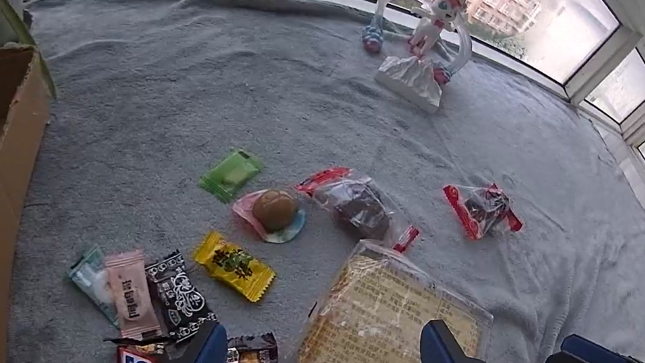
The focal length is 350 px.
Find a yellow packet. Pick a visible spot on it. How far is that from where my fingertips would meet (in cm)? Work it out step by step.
Where the fingertips would meet: at (324, 325), depth ≈ 13.1 cm
Yellow packet: at (227, 262), depth ≈ 19.6 cm
Ahead = object depth − fingertip depth = 19.6 − 13.1 = 6.5 cm
Right of the fingertips ≈ -5.6 cm
Down from the fingertips ≈ -1.8 cm
Total distance = √(ahead² + right² + down²) = √(6.5² + (-5.6)² + (-1.8)²) = 8.8 cm
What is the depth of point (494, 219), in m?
0.294
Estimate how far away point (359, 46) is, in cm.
40.8
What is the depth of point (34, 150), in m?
0.171
